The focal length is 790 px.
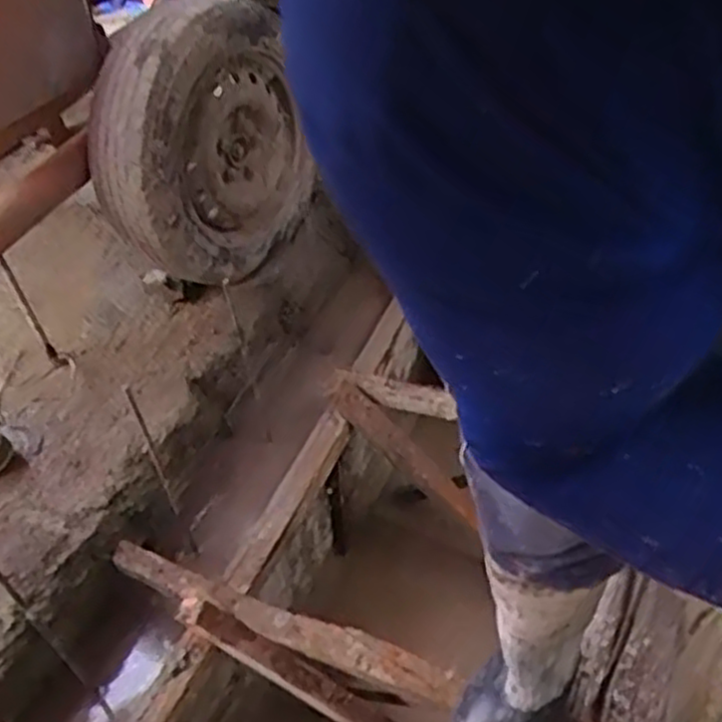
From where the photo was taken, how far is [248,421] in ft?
5.492

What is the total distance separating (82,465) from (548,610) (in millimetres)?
891

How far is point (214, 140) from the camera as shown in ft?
5.212

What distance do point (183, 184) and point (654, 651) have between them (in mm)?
1188

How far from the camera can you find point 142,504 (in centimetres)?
141.1

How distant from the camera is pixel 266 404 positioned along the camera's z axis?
1.716 metres

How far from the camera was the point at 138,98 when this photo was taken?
56.68 inches

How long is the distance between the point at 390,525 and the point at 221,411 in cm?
52.4

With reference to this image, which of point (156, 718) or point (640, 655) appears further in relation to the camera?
point (640, 655)

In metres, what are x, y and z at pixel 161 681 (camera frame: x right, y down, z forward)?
(-0.308, 0.496, 1.220)

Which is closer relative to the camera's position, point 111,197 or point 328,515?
point 111,197

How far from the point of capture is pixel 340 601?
1823 mm

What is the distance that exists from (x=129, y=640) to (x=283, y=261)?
871 mm

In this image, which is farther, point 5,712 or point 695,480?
point 5,712

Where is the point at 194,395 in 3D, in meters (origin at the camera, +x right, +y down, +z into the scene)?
(-0.330, 0.069, 1.569)

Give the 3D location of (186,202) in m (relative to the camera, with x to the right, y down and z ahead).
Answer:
(-0.342, -0.310, 1.551)

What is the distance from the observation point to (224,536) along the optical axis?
155.7 centimetres

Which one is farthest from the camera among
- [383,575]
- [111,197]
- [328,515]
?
[383,575]

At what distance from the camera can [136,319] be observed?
1.700 metres

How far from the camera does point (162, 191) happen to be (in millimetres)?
1492

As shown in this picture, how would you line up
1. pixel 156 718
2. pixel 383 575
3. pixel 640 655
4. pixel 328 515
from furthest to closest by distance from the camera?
pixel 383 575, pixel 328 515, pixel 640 655, pixel 156 718

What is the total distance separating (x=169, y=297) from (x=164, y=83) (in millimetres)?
487

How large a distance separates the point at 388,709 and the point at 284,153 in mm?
1176
